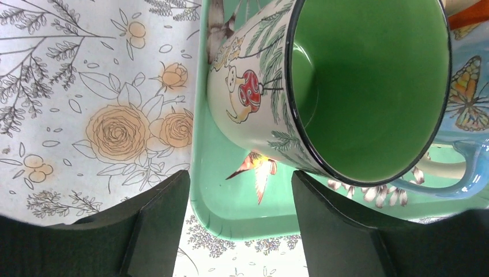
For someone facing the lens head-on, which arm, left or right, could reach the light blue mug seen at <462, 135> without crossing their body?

Left

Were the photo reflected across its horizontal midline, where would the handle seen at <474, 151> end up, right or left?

Right

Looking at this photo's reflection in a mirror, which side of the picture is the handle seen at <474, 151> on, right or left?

Left

